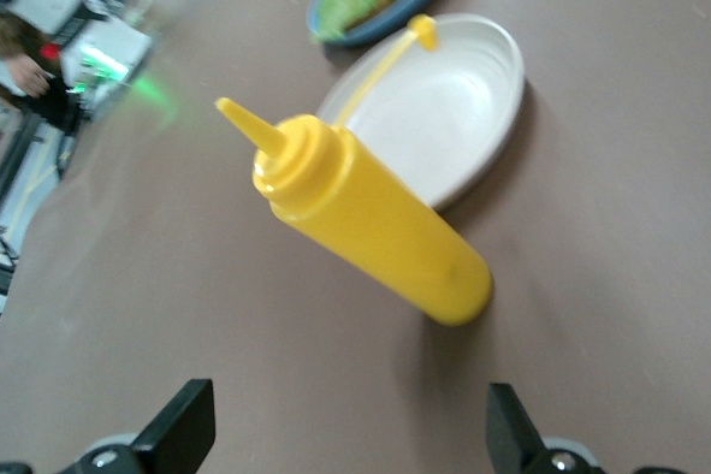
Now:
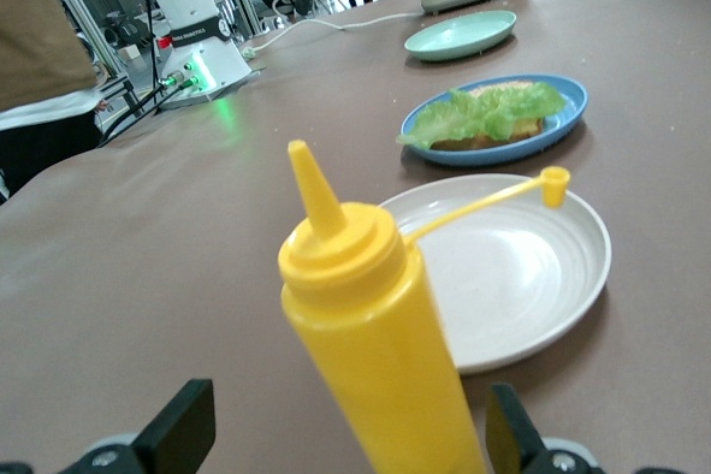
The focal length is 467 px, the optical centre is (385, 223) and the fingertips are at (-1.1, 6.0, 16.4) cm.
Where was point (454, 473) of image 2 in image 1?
[455, 269]
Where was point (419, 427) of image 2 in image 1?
[412, 250]
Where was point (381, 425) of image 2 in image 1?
[386, 261]
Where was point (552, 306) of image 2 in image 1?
[492, 120]
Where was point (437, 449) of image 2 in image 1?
[434, 259]
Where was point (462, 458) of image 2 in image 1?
[458, 258]
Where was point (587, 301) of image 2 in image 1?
[515, 103]
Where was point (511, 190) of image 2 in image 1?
[401, 49]
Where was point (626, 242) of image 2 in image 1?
[533, 37]
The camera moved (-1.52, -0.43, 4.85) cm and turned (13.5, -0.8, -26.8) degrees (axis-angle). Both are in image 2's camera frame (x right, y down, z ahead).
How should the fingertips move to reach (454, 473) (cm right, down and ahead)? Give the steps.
Match in image 1: (455, 269)
Lens distortion: small
Corrected for the turn = (455, 269) rotated by (-13.5, 0.8, 26.8) degrees = (409, 412)
Parallax in y = 412 - 473 = -61 px
Pixels from centre = 412 - 223 = 189 px
Depth = (focal length * move down - pixels from centre * move ahead) / parallax = (467 * (-0.43) - 189 * 4.85) / (-61) = (-200.81 - 916.65) / (-61) = -1117.46 / (-61) = 18.3 cm
Right of the camera ~ 2.7 cm
Down from the camera ~ 9.9 cm
From the fingertips = (right, down, depth) - fingertips = (2.7, 9.9, 18.3) - (-1.1, 6.0, 16.4) = (3.8, 3.9, 1.9) cm
Between the fingers? no
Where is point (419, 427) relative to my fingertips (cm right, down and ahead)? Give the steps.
Match in image 1: (412, 250)
Lens distortion: small
Corrected for the turn = (412, 250) rotated by (-13.5, 0.8, 26.8) degrees = (378, 371)
Parallax in y = 371 - 427 = -56 px
Pixels from centre = 371 - 223 = 148 px
Depth = (focal length * move down - pixels from centre * move ahead) / parallax = (467 * (-0.43) - 148 * 4.85) / (-56) = (-200.81 - 717.8) / (-56) = -918.61 / (-56) = 16.4 cm
Right of the camera = (x - centre x) * depth / focal length = (419 - 385) * 16.4 / 467 = 1.2 cm
Down from the camera = (y - centre y) * depth / focal length = (427 - 223) * 16.4 / 467 = 7.2 cm
From the fingertips = (right, down, depth) - fingertips = (1.2, 7.2, 16.4) - (-1.1, 6.0, 16.4) = (2.3, 1.2, 0.0) cm
Between the fingers? maybe
